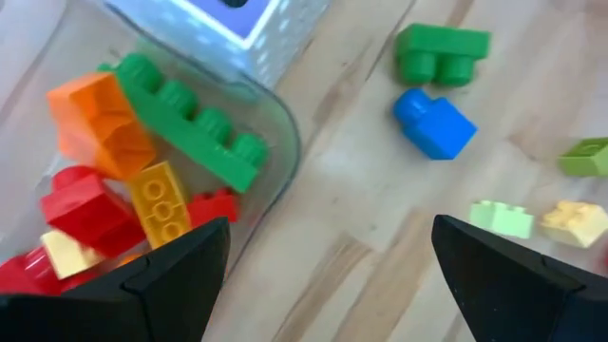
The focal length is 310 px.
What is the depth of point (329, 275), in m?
0.26
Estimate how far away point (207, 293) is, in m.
0.09
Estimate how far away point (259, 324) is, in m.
0.25
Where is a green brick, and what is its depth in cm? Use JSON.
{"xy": [583, 161], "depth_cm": 25.2}
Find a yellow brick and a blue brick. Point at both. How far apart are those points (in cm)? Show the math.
Yellow brick: at (575, 224), depth ≈ 24.4 cm
Blue brick: at (440, 131), depth ≈ 23.0 cm
Offset across the image ≈ 13.6 cm
Depth offset = 24.4 - 23.0 = 1.4 cm
Distance = √(offset across the image² + depth offset²) = √(13.6² + 1.4²) = 13.7 cm
